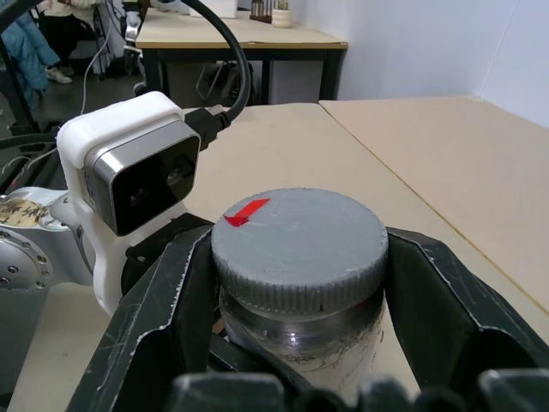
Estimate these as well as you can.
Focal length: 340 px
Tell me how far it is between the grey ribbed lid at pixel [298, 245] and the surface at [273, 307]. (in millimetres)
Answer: approximately 17 millimeters
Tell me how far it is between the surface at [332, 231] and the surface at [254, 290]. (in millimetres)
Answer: approximately 27 millimeters
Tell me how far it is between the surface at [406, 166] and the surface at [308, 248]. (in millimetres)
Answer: approximately 432 millimeters
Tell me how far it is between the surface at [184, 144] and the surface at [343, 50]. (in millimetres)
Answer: approximately 1179 millimeters
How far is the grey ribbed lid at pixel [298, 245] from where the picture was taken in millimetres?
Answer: approximately 86 millimeters
